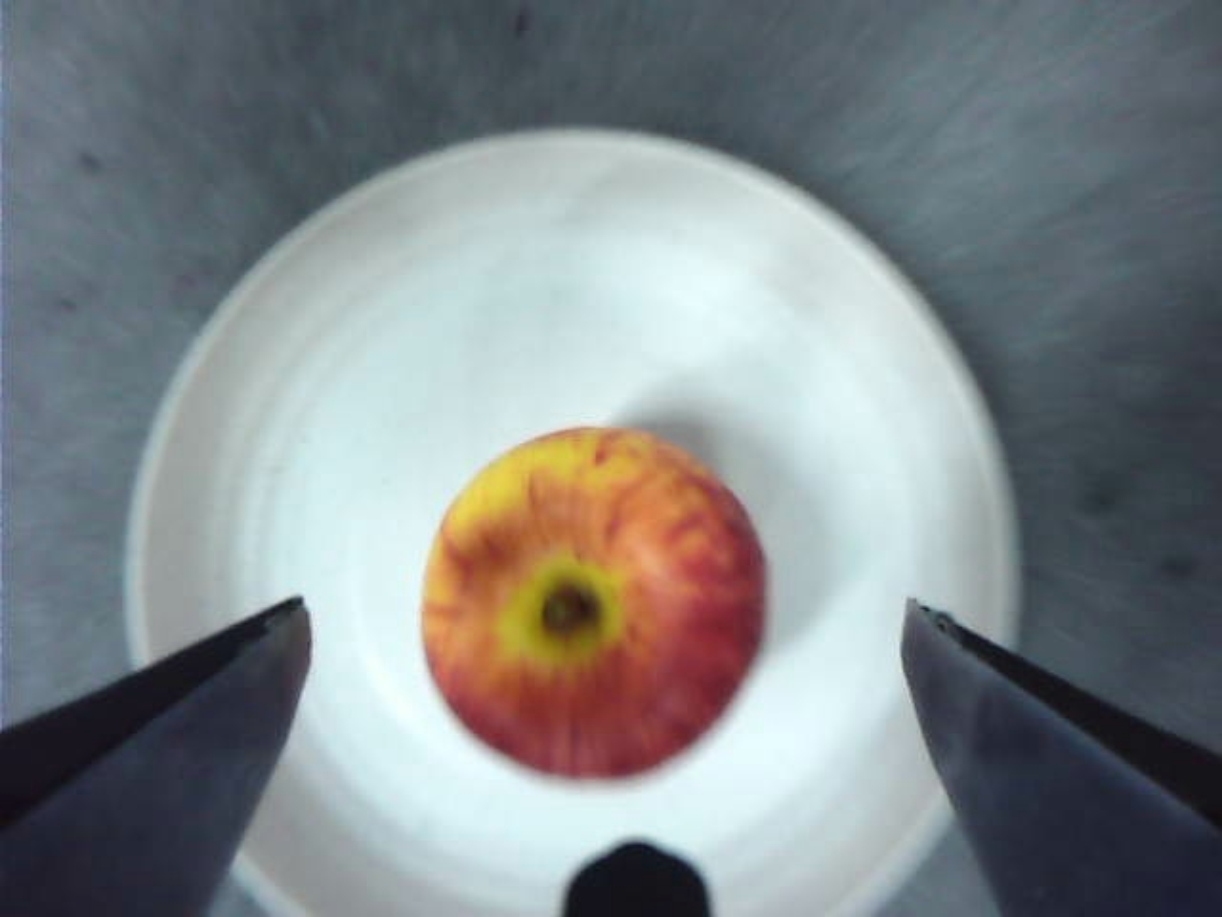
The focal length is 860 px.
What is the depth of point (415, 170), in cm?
20.7
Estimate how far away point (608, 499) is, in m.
0.150
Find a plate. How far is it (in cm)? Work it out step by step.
Location: (575, 289)
Edge pixels: (571, 130), (571, 874)
Size in the image = 874 − 130 = 744 px
Real size ≈ 17.8 cm
Depth = focal length × real size ÷ size in the image = 860 × 17.8 ÷ 744 = 20.6 cm
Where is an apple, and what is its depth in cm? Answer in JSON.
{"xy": [590, 600], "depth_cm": 15.4}
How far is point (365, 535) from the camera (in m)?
0.222
